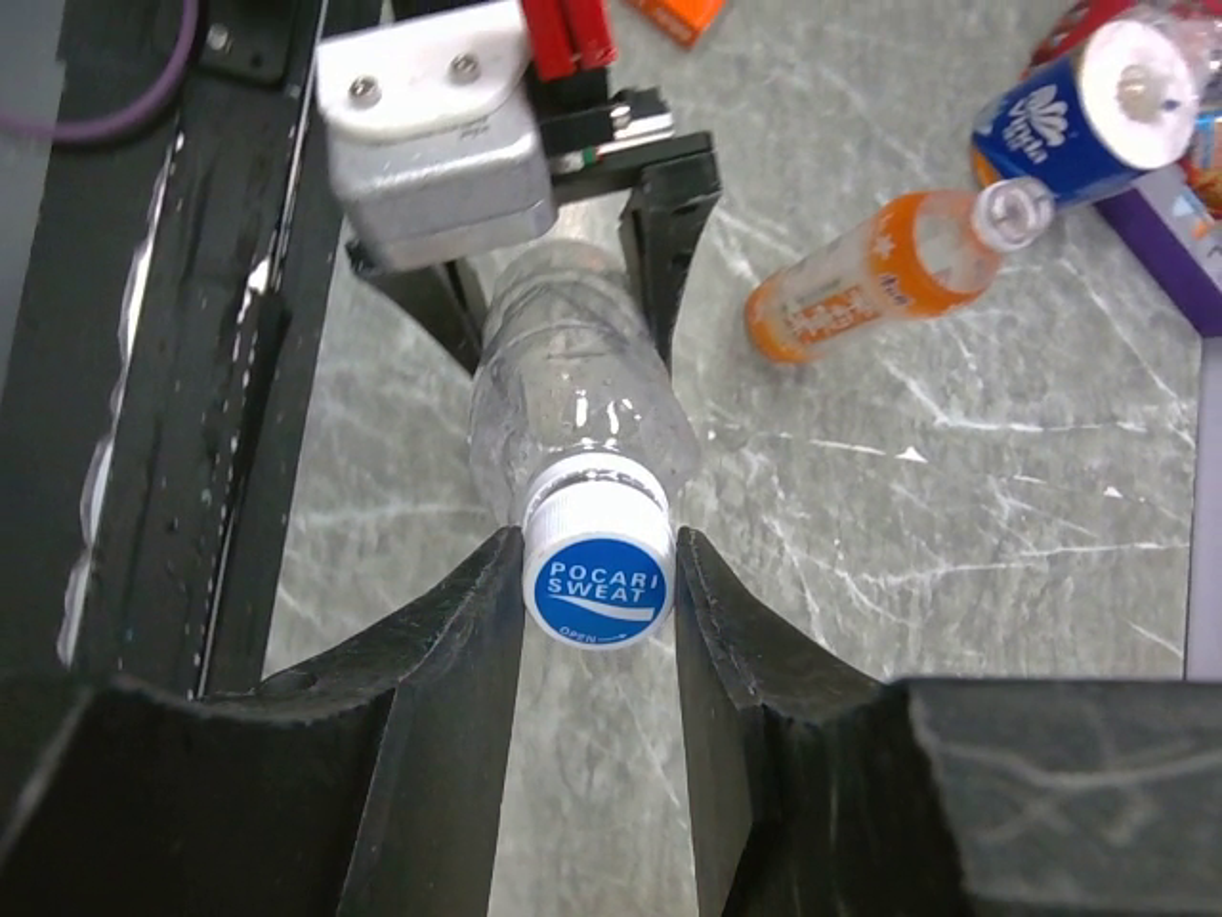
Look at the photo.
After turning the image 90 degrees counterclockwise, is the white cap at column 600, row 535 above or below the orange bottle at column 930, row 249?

below

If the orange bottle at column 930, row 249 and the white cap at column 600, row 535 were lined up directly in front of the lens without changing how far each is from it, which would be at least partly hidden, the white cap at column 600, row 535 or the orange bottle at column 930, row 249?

the orange bottle

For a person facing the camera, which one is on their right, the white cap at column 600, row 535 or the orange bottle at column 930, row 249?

the white cap

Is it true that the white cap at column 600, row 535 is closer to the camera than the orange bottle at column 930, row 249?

yes

